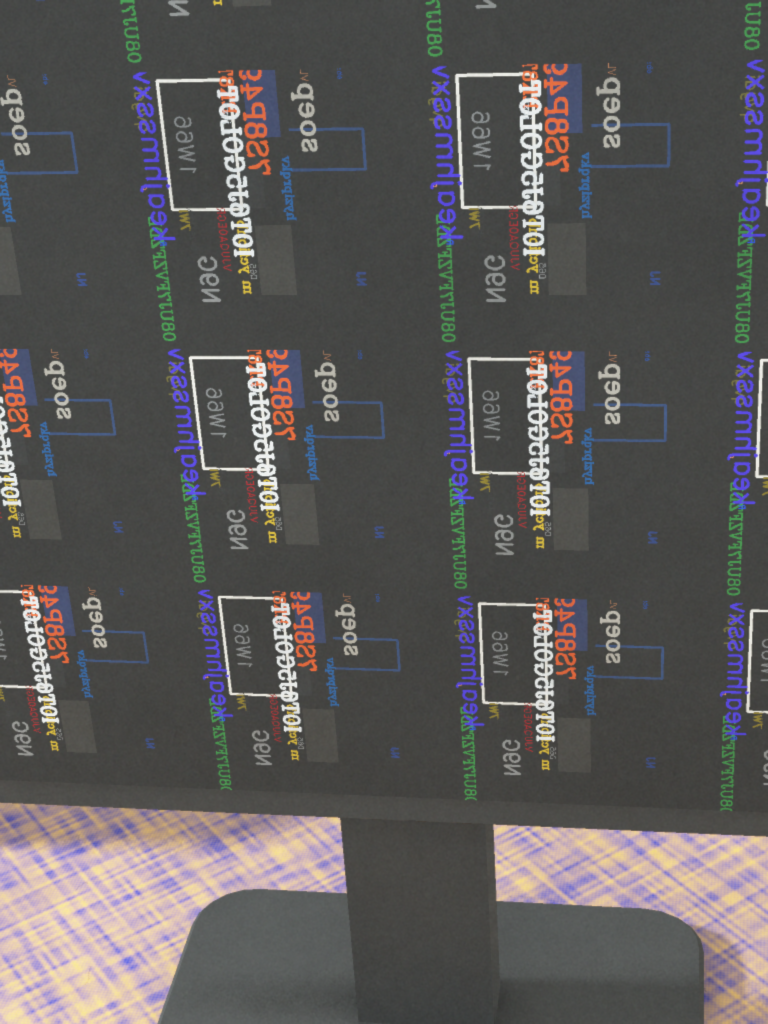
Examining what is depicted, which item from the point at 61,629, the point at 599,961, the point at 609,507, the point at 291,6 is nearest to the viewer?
the point at 291,6

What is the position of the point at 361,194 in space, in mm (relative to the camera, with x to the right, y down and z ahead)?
(-7, -97, 574)

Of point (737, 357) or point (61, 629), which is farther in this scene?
point (61, 629)

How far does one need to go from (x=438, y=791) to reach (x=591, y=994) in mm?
140

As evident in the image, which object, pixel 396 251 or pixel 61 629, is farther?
pixel 61 629

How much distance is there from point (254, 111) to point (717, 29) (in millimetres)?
139

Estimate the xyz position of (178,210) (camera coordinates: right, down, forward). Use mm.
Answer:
(-64, -94, 585)

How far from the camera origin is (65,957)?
2.670 feet

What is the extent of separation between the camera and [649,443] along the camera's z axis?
0.600 meters

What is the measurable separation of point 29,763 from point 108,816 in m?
0.204

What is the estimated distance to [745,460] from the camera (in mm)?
598

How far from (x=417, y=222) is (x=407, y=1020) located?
0.341m

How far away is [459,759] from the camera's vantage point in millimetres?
672

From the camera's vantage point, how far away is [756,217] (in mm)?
559

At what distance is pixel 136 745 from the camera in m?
0.690

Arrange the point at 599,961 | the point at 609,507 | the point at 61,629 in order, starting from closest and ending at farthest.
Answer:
the point at 609,507 → the point at 61,629 → the point at 599,961

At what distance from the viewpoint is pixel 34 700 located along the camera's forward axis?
68.7cm

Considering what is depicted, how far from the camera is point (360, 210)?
1.891 ft

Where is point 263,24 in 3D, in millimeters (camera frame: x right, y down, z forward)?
(-36, -144, 553)

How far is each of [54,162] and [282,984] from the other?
1.201 feet

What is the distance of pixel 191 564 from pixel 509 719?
0.408 feet

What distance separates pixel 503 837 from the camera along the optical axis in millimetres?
868
